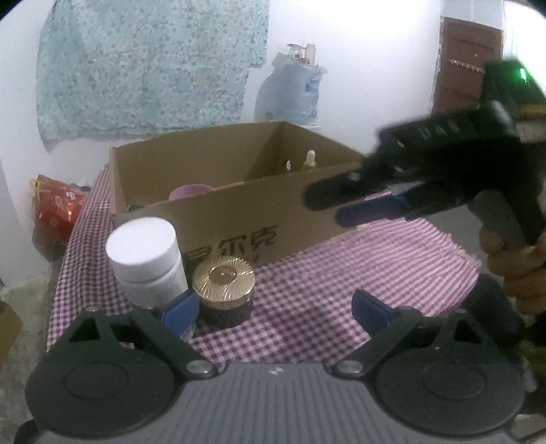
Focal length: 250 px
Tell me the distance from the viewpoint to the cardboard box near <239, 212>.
about 25.4 cm
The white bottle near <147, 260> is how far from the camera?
about 14.1 cm
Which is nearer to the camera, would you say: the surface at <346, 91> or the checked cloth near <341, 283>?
the checked cloth near <341, 283>
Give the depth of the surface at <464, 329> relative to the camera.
about 7.1 cm
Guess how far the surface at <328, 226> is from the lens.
about 37.2 cm
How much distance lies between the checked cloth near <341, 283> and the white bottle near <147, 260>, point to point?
about 25.2 cm
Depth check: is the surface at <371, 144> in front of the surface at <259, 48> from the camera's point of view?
nope
